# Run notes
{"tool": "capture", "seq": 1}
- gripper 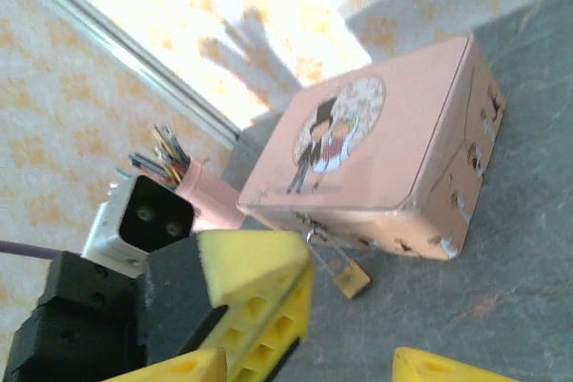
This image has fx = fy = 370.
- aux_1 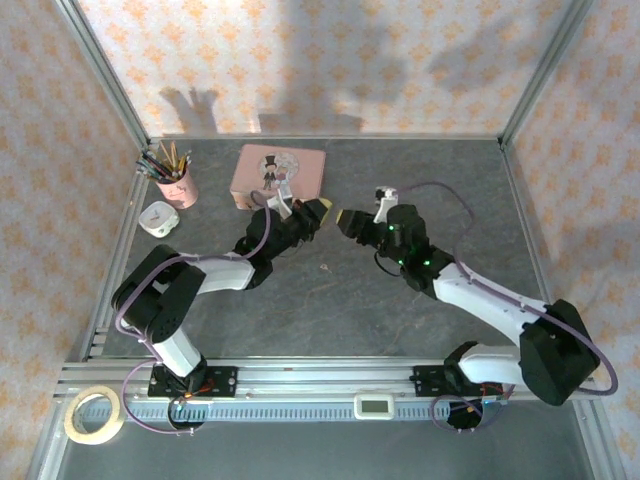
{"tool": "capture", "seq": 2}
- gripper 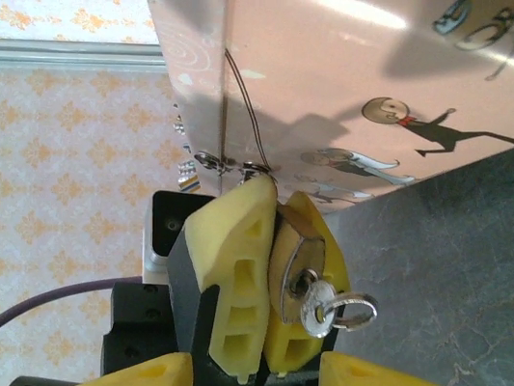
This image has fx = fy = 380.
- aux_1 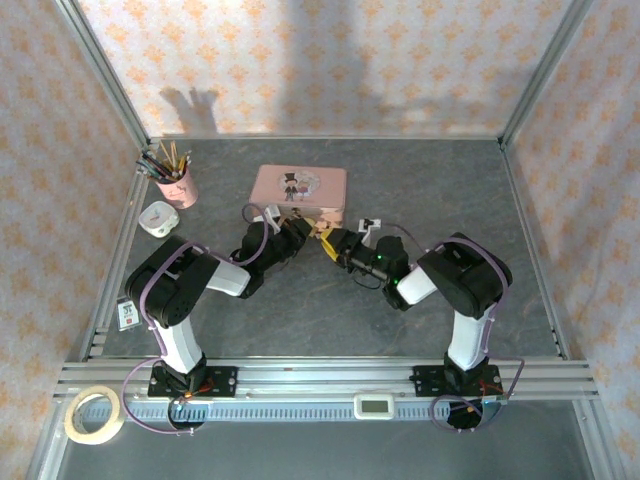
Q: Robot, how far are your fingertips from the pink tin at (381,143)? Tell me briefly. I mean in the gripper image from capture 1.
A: roughly 0.25 m
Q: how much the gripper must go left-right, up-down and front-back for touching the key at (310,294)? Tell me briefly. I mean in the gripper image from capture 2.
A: Should be 0.02 m to the right, 0.01 m up and 0.02 m forward.
